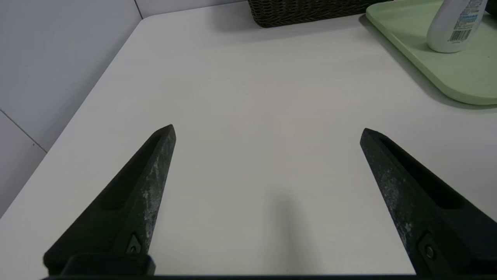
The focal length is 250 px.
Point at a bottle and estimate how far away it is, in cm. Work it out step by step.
Pixel: (454, 25)
Opposite edges: (436, 13), (475, 32)
Apparent span = √((475 - 436)² + (32 - 13)²) = 43 px
True span ≈ 4.7 cm
Depth = focal length × true span / apparent span = 250 × 4.7 / 43 = 27.3 cm
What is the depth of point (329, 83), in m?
0.29
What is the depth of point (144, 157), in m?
0.10
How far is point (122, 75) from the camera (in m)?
0.38
